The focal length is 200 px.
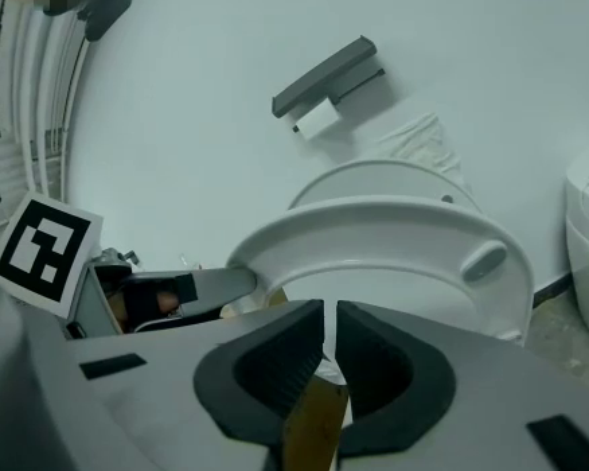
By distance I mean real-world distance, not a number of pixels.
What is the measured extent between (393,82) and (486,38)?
28.6 centimetres

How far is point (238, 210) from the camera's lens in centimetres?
75.1

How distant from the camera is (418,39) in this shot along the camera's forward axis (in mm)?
294

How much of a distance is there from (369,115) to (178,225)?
955mm

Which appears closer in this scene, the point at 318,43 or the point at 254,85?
the point at 318,43

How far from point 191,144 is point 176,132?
9.8 centimetres

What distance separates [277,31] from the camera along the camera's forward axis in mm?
406

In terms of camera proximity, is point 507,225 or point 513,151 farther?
point 507,225

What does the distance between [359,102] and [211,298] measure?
52.8 centimetres

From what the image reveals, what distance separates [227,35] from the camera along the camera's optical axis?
458 mm

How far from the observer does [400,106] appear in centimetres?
39.9

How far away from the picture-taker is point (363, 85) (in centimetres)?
40.9

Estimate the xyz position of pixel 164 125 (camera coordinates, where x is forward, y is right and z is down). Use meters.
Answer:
(0.719, -0.557, -0.428)

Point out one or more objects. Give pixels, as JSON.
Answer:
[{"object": "seat", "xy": [369, 236]}]

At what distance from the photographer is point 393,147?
0.781ft

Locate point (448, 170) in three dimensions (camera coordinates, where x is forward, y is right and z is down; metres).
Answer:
(0.218, 0.208, -0.084)

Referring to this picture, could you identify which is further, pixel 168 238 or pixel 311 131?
pixel 168 238

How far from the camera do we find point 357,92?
1.390ft
